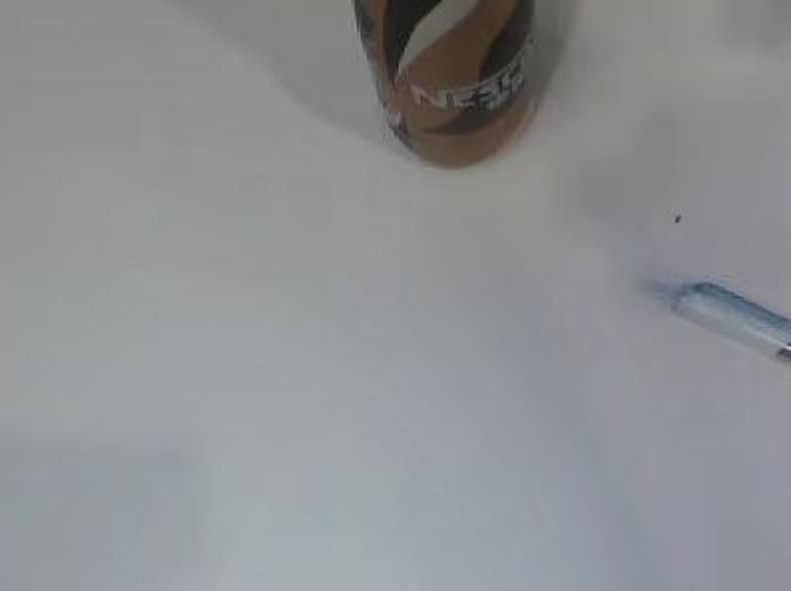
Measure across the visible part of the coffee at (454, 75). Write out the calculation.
True size ≈ 5.5 cm
Edge pixels: (371, 75), (534, 75)
Size in pixels = 534 - 371 = 163 px
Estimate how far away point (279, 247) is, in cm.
37.2
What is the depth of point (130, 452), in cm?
36.3
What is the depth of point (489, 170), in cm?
37.6
